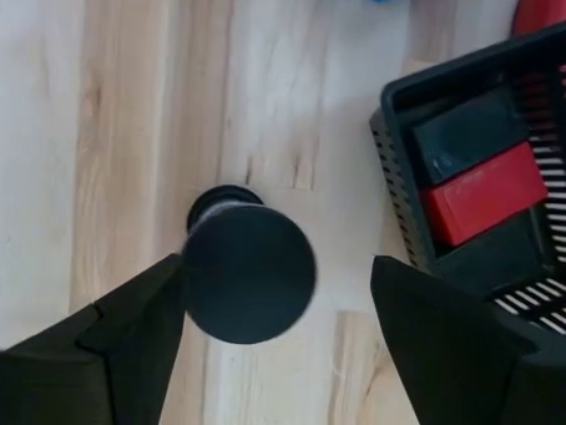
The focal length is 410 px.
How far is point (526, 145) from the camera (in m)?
0.222
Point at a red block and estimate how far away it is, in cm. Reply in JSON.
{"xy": [498, 188], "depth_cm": 22.3}
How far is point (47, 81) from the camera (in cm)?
21.0
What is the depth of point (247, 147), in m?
0.225
